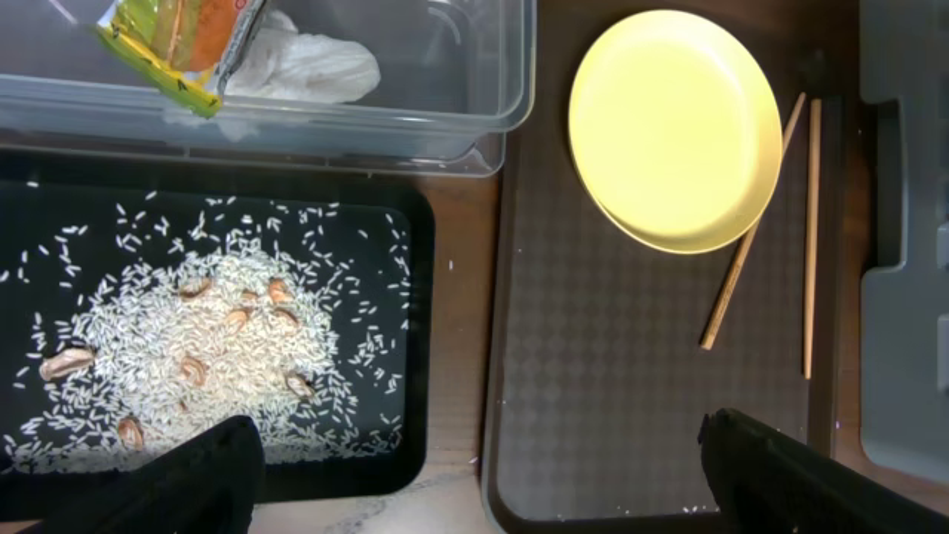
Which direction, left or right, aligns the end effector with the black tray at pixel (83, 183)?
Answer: Left
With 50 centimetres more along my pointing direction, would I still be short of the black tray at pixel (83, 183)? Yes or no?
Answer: No
